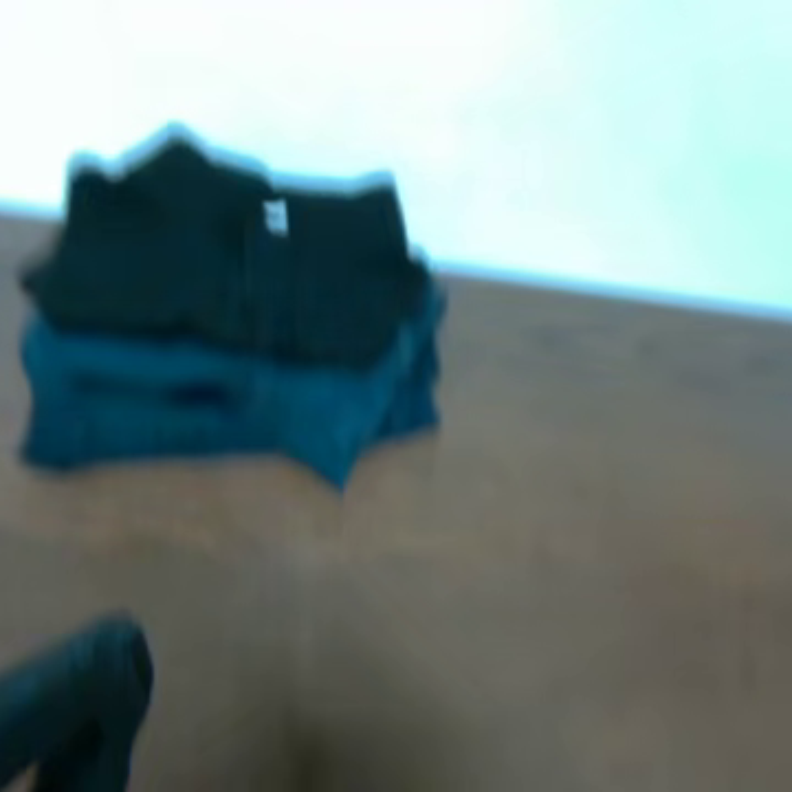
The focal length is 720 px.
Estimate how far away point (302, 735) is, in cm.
31.4
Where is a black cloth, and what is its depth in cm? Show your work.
Pixel: (223, 260)
Opposite edges: (65, 227), (427, 278)
Apparent size = √((427 − 65)² + (278 − 227)²) = 366 px
Real size ≈ 21.3 cm
Depth = focal length × real size / apparent size = 720 × 21.3 / 366 = 41.9 cm
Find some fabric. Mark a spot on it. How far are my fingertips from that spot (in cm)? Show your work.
Where the fingertips would meet: at (484, 650), depth ≈ 9.5 cm
Fabric: at (139, 397), depth ≈ 39.9 cm
Ahead = object depth − fingertip depth = 39.9 − 9.5 = 30.4 cm
Right of the fingertips ≈ -19.6 cm
Down from the fingertips ≈ -3.4 cm
Straight-line distance = √(ahead² + right² + down²) = √(30.4² + (-19.6)² + (-3.4)²) = 36.3 cm
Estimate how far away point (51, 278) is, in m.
0.373
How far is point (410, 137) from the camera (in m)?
0.598
